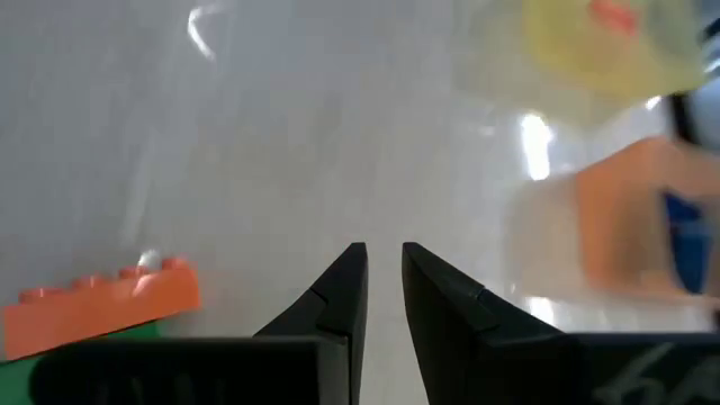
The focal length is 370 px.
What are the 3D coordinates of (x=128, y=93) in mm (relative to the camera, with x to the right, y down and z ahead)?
(-122, -56, 193)

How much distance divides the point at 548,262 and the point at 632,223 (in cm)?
6.8

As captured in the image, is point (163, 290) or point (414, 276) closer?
point (414, 276)

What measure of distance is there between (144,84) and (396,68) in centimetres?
17.0

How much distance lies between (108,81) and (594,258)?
14.34 inches

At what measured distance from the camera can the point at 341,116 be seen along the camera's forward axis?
246 millimetres

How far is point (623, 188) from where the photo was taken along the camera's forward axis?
11.48 inches

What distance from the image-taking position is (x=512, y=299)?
0.270m

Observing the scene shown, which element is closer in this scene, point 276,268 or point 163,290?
point 163,290

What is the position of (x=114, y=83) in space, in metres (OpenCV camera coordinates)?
(-0.129, -0.061, 0.191)

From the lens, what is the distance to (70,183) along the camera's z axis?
0.173 metres

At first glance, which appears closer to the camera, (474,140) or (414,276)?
(414,276)

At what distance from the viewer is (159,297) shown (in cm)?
15.0

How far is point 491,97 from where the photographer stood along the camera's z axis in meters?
0.315

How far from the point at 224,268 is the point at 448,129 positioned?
7.51 inches

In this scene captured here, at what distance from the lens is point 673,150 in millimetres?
298

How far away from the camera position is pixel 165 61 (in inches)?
8.09
